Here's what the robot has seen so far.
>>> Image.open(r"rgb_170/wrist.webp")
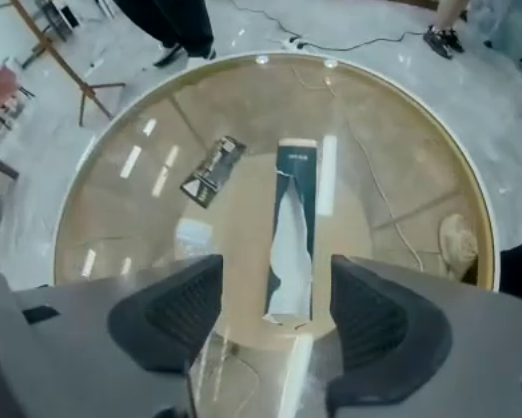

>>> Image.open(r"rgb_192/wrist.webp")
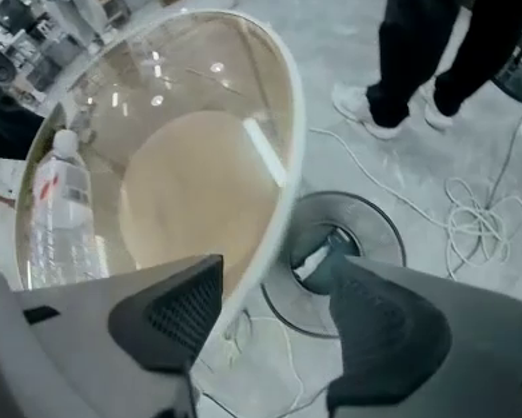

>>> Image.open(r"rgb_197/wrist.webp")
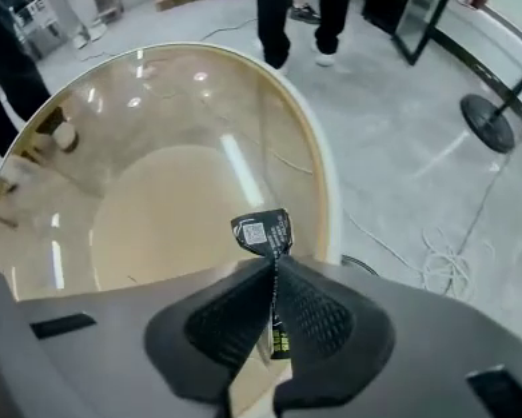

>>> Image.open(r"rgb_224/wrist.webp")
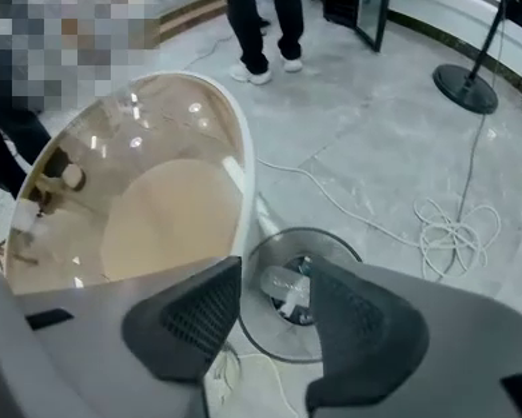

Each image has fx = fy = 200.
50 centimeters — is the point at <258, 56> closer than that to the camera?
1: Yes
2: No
2
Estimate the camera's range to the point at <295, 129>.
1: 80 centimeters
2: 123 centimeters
1
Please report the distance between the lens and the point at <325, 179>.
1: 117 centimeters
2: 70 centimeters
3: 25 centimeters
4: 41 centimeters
2
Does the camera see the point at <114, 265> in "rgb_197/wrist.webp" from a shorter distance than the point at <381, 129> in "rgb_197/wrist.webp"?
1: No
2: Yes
2
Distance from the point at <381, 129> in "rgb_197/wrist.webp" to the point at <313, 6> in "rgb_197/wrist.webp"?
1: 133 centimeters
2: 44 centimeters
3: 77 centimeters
1
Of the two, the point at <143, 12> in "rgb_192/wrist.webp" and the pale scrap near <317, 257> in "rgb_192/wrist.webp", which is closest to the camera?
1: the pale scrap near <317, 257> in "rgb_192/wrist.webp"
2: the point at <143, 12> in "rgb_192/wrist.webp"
1
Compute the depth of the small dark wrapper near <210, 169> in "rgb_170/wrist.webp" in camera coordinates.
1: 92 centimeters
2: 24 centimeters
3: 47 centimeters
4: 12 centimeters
2
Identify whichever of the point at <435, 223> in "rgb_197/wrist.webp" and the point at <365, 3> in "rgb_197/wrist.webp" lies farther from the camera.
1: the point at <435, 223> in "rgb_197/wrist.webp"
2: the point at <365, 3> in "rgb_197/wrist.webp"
2
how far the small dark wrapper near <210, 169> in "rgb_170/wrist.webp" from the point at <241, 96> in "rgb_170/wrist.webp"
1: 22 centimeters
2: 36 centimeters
1
